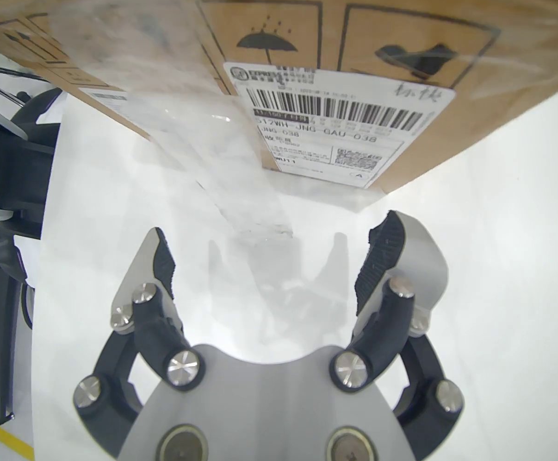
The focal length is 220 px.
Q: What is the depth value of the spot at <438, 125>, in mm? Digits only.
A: 76
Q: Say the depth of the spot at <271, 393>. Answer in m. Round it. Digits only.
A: 0.05
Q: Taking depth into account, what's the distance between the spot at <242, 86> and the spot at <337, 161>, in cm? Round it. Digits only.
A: 8
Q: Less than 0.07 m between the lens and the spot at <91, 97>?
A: no
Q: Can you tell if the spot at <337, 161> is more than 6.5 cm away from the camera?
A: yes
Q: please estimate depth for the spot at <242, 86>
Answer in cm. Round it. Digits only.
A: 8
